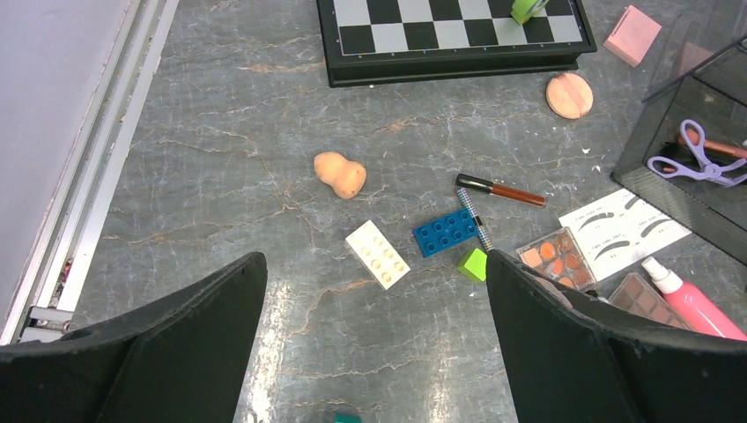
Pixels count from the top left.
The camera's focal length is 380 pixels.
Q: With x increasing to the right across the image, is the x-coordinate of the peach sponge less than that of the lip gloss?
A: yes
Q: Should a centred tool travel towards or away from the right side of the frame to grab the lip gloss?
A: towards
